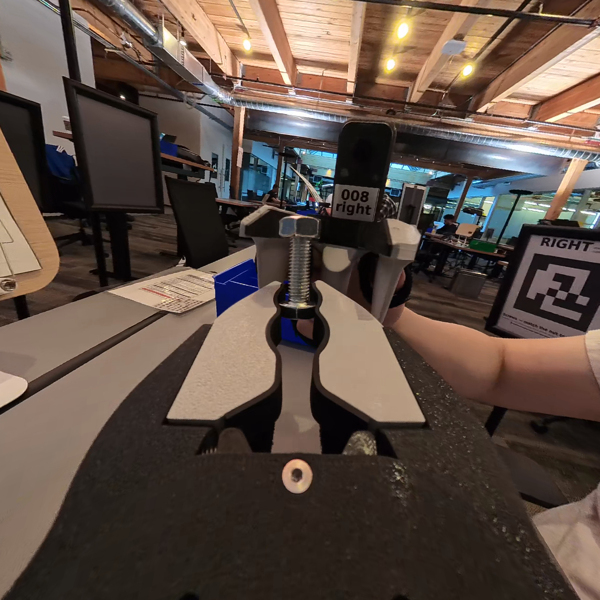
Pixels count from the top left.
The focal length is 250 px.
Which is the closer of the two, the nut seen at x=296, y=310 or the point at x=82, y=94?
nut seen at x=296, y=310
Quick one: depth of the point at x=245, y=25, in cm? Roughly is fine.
406
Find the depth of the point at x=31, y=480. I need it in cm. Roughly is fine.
22
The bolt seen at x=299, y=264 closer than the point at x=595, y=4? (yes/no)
yes
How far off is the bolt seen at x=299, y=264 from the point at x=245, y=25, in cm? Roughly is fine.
599
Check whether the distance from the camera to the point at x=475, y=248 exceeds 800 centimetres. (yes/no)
no
